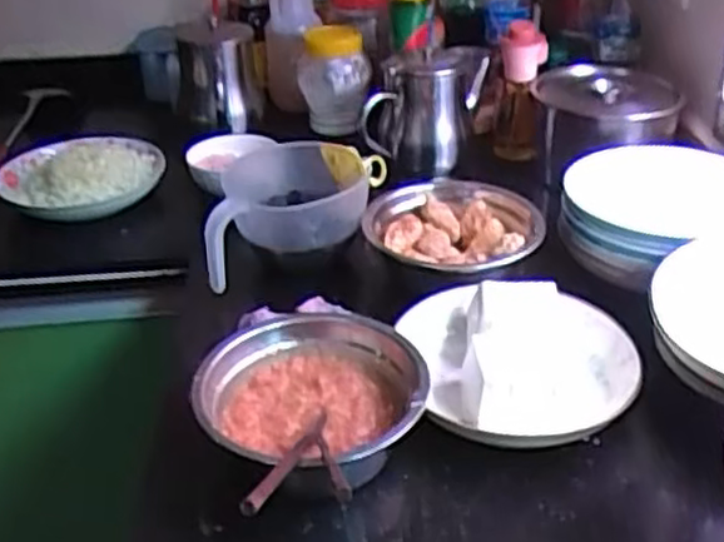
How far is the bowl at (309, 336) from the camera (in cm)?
65.5
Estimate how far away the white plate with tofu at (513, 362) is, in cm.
71.1
